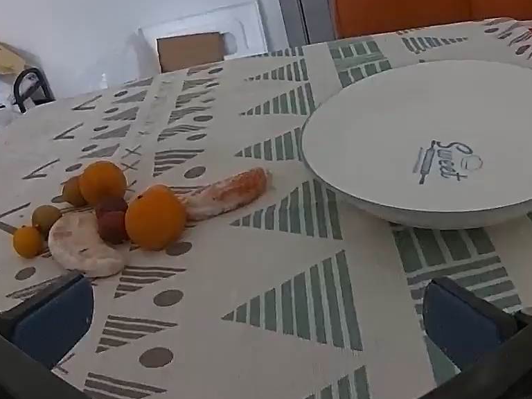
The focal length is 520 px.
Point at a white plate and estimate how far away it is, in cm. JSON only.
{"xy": [438, 143], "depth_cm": 37.0}
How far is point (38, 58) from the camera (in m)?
1.966
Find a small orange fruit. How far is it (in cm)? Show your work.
Position in the image: (154, 218)
Edges: (129, 238), (179, 201)
Size in pixels = √((179 - 129)² + (238 - 201)²) = 62 px
Actual size ≈ 4.3 cm
Distance = focal length × actual size / size in pixels = 520 × 4.3 / 62 = 36.1 cm
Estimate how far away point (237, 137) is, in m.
0.454
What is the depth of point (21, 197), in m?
0.456
